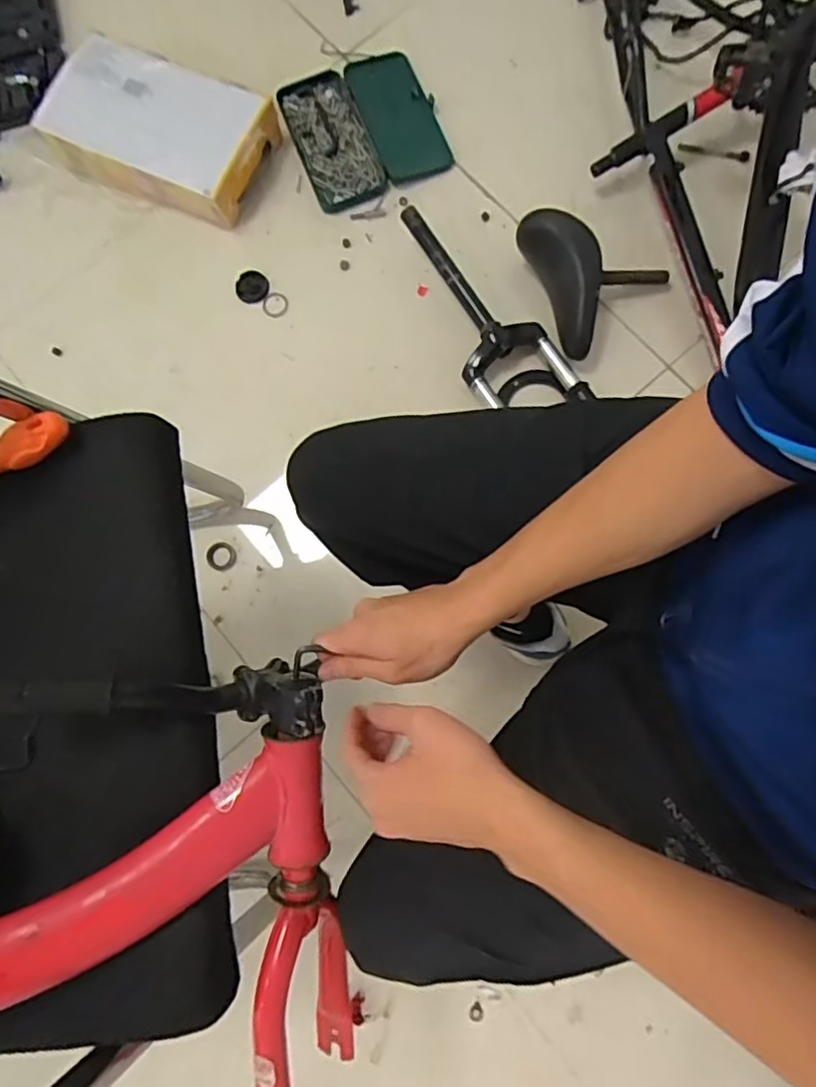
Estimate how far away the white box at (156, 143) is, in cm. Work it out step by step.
Edge pixels: (48, 88), (260, 165)
Physical size ~ 37.3 cm
Size in the image = sqrt((260 - 48)**2 + (165 - 88)**2) = 226 px
Focal length ~ 620 px
Distance = focal length * physical size / size in the image = 620 * 37.3 / 226 = 102.3 cm
